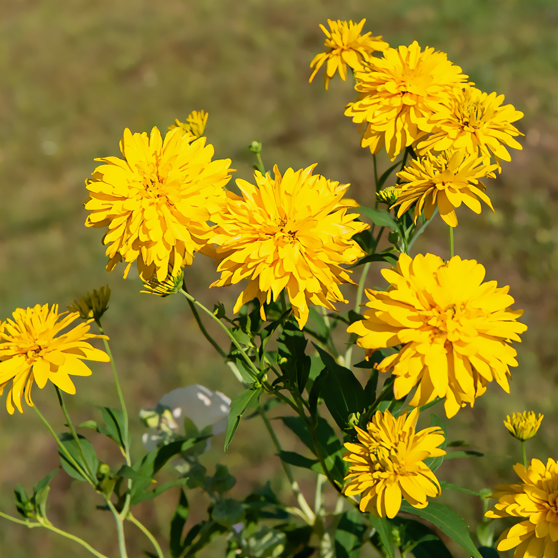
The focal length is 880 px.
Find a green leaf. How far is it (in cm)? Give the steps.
Position in the image: (341, 392)
Edge pixels: (319, 347), (352, 428)
Span in the image = √((352 − 319)² + (428 − 347)²) = 87 px
Physical span ≈ 4.6 cm
Distance from the camera = focal length × physical span / span in the image = 880 × 4.6 / 87 = 46.5 cm
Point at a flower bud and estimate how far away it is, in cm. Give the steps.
Position in the image: (523, 424)
Edge pixels: (506, 427), (542, 420)
Span in the image = √((542 − 506)² + (427 − 420)²) = 37 px
Physical span ≈ 1.9 cm
Distance from the camera = focal length × physical span / span in the image = 880 × 1.9 / 37 = 45.2 cm
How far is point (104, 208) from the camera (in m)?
0.434
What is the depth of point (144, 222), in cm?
42.8
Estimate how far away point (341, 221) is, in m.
0.418
